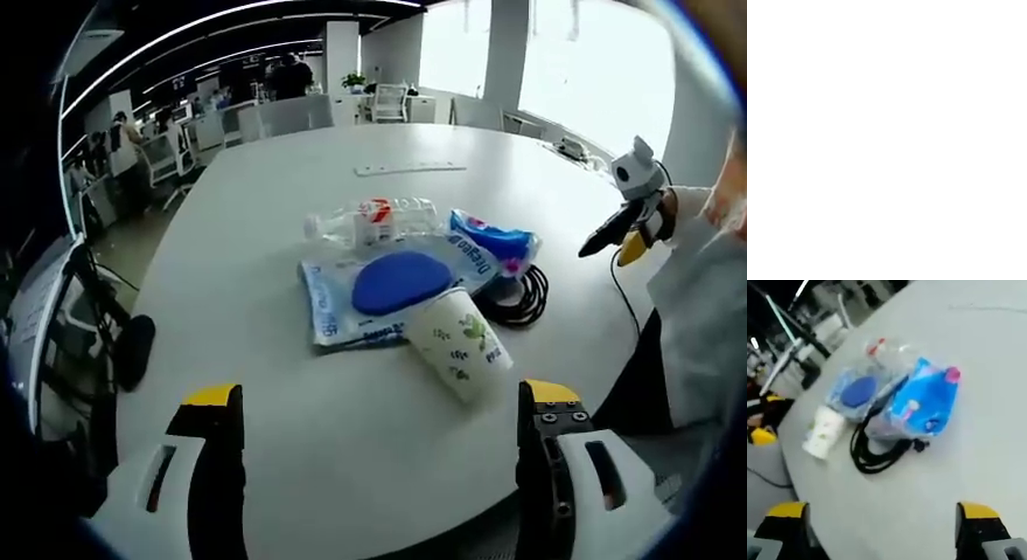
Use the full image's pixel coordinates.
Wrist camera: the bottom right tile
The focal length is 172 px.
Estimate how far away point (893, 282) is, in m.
2.375
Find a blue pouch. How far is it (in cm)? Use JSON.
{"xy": [923, 403], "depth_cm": 20.8}
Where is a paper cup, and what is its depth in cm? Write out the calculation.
Position in the image: (822, 432)
Edges: (812, 455), (835, 412)
Size in the image = √((835 − 812)² + (455 − 412)²) = 49 px
Physical size ≈ 8.4 cm
Depth = focal length × physical size ÷ size in the image = 172 × 8.4 ÷ 49 = 29.5 cm
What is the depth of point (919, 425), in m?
0.187
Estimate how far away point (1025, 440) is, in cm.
13.3
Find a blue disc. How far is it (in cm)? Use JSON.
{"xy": [857, 390], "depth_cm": 33.1}
